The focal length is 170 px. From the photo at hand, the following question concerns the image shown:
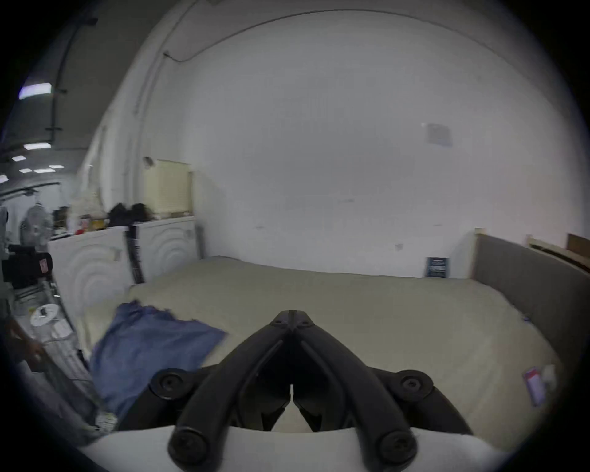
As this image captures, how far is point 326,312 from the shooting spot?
64.8 cm

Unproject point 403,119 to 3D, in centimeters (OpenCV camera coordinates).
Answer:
(72.1, -77.8, 84.3)

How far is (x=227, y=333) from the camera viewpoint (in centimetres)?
49.5

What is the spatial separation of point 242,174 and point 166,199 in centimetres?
68.1

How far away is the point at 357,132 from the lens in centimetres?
96.7

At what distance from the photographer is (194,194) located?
4.791ft

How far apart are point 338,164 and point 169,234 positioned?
1.297 m

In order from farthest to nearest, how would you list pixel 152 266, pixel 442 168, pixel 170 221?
pixel 170 221 → pixel 152 266 → pixel 442 168

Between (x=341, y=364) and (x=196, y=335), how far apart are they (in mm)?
598

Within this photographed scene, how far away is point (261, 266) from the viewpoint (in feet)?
3.993

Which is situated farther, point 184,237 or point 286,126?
point 184,237

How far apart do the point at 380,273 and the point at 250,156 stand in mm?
1263

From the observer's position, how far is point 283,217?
1.217 m

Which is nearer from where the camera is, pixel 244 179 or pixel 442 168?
pixel 442 168

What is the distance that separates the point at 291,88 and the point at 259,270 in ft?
4.552

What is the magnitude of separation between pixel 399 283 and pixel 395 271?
16.9cm

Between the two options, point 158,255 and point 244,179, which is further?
point 244,179

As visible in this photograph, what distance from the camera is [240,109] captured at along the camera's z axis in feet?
3.877

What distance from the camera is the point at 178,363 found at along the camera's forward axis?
0.331m

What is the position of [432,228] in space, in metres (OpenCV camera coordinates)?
(0.893, -0.053, 0.906)

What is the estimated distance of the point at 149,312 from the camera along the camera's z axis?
50.4 cm

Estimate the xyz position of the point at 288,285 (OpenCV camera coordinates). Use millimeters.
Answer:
(-38, 261, 912)

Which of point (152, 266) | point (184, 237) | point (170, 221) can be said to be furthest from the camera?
point (184, 237)
